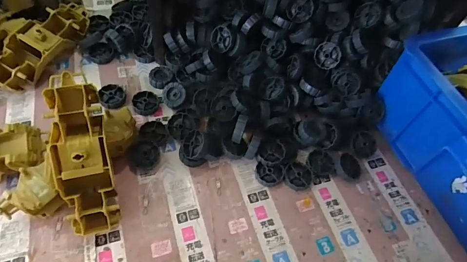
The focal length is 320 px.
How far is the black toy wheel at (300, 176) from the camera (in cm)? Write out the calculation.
Opposite edges: (298, 162), (298, 190)
Physical size ≈ 3.9 cm
Size in the image = 190 - 162 = 28 px
Distance from the camera = focal length × physical size / size in the image = 320 × 3.9 / 28 = 44.6 cm
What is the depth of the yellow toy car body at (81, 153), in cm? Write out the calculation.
Opposite edges: (65, 71), (94, 234)
Physical size ≈ 18.5 cm
Size in the image = √((94 - 65)² + (234 - 71)²) = 166 px
Distance from the camera = focal length × physical size / size in the image = 320 × 18.5 / 166 = 35.7 cm
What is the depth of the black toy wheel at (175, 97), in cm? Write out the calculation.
Opposite edges: (174, 81), (174, 109)
Physical size ≈ 4.1 cm
Size in the image = 109 - 81 = 28 px
Distance from the camera = focal length × physical size / size in the image = 320 × 4.1 / 28 = 46.9 cm
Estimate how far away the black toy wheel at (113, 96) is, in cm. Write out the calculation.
Opposite edges: (98, 95), (126, 95)
Physical size ≈ 4.2 cm
Size in the image = 126 - 98 = 28 px
Distance from the camera = focal length × physical size / size in the image = 320 × 4.2 / 28 = 48.0 cm
